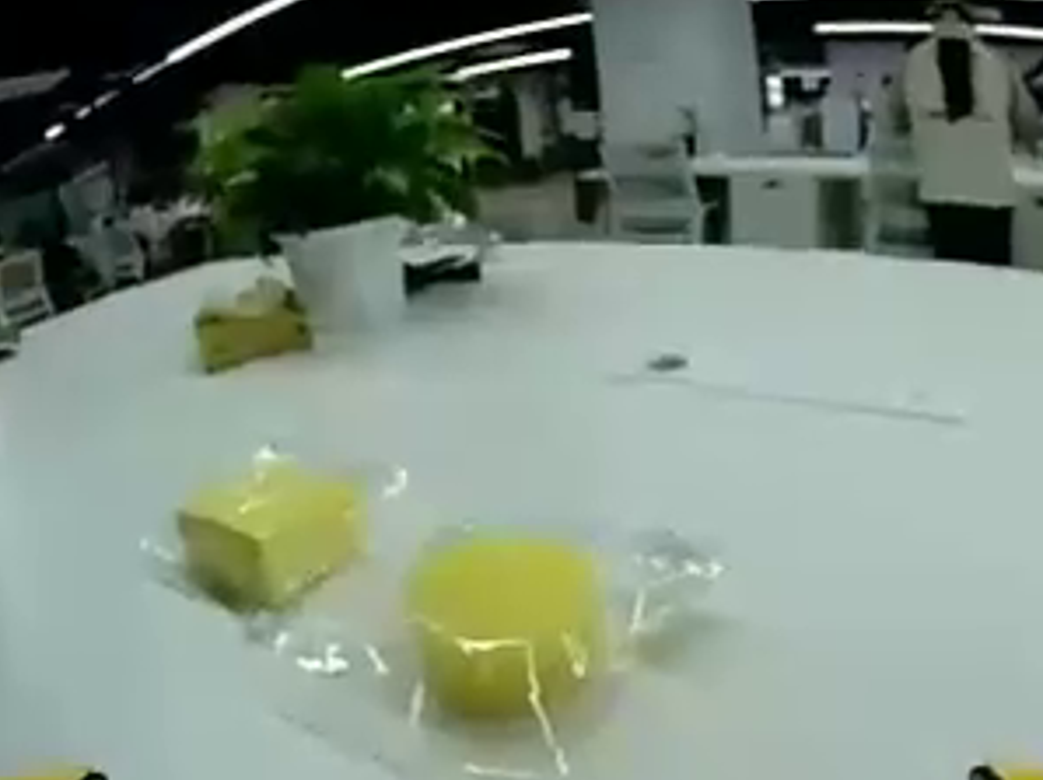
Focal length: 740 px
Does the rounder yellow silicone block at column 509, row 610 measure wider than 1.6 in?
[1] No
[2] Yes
[2] Yes

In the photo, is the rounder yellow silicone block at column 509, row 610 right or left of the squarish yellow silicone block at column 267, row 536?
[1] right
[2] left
[1] right

